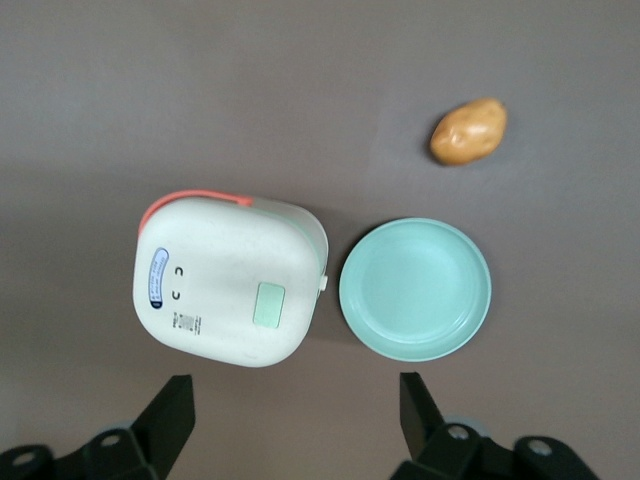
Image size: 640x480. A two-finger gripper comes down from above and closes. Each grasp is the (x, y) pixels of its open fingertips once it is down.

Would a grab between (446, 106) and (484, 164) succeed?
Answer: Yes

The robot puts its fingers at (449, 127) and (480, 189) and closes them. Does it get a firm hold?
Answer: No

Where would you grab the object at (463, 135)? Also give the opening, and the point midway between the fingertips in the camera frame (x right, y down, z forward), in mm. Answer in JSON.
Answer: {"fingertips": [[453, 101], [480, 166]], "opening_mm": 86, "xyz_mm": [175, -130, 470]}

